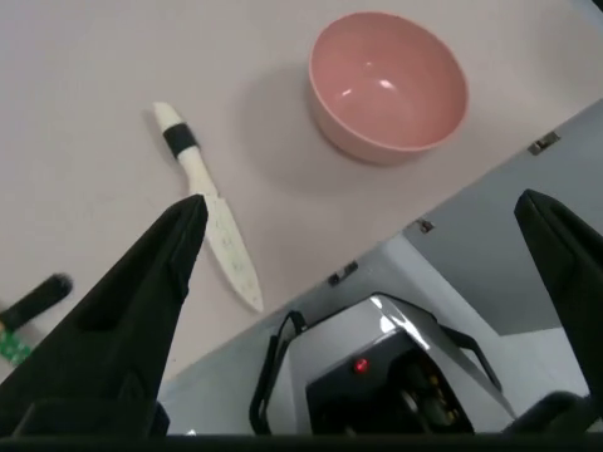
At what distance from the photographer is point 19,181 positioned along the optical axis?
0.354 metres

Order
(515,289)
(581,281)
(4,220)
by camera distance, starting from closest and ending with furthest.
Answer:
1. (581,281)
2. (4,220)
3. (515,289)

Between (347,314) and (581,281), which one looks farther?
(347,314)

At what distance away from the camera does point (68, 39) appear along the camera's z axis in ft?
1.346

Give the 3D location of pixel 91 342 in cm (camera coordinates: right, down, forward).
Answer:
(-3.9, 2.2, 7.9)

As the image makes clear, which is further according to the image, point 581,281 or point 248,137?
point 248,137

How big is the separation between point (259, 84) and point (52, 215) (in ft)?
0.724

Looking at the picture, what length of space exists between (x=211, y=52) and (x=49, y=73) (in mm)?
147

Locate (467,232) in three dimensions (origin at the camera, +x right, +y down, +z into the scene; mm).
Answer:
(385, 16, 923)

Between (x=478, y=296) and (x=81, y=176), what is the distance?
0.984 meters

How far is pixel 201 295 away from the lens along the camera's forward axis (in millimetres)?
340

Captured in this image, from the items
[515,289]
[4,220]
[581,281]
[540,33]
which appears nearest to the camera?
[581,281]

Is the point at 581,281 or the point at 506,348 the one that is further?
the point at 506,348

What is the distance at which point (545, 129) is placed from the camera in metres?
0.464

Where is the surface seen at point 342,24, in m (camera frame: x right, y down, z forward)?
(0.039, -0.188, 0.384)

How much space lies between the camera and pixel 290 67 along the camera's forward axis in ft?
1.433

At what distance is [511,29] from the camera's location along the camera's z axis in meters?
0.517

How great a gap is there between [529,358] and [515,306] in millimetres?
307

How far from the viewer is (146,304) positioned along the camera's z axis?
3.51 inches

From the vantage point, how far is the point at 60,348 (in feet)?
0.254

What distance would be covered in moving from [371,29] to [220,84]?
15.6 centimetres

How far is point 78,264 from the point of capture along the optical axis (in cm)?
33.6

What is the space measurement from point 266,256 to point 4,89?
0.272m
